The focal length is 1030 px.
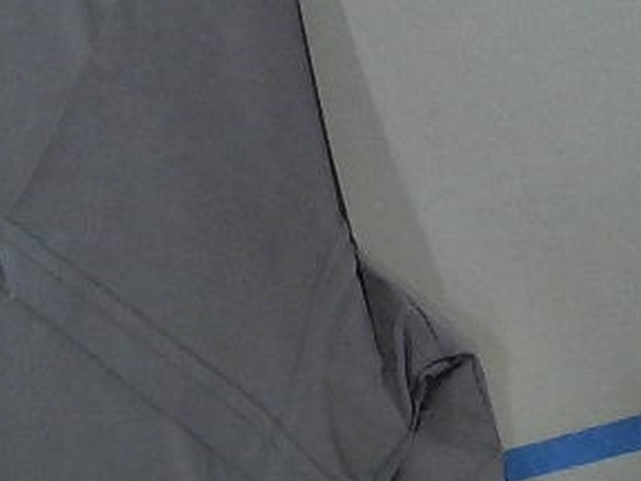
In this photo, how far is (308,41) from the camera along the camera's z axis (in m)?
0.346

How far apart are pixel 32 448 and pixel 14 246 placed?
7.3cm

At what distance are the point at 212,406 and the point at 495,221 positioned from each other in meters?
0.113

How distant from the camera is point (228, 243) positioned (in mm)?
350

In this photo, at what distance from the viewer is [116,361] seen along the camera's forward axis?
36.5 cm

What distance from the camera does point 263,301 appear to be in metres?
0.343

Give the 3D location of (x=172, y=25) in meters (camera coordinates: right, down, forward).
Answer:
(-0.051, -0.074, 0.367)

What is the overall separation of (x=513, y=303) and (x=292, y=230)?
0.078 metres

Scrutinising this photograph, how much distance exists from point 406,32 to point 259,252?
86mm

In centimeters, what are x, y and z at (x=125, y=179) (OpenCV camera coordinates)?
(-6.7, -2.1, 37.1)

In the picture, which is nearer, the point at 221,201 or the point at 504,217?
the point at 504,217

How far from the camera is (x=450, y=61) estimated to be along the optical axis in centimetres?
32.3

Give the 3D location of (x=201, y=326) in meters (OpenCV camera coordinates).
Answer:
(-0.039, 0.029, 0.352)

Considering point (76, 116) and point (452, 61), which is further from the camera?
point (76, 116)

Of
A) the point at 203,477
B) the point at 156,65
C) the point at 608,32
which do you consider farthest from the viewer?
the point at 156,65

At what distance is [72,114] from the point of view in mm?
383

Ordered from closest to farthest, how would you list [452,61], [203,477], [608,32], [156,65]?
[608,32], [452,61], [203,477], [156,65]

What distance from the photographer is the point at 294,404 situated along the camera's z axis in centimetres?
33.4

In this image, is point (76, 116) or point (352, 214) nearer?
point (352, 214)

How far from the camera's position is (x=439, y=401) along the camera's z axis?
0.313 meters

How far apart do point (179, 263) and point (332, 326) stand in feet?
0.201

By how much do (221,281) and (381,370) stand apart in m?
0.065

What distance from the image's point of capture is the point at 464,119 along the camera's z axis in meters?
0.319
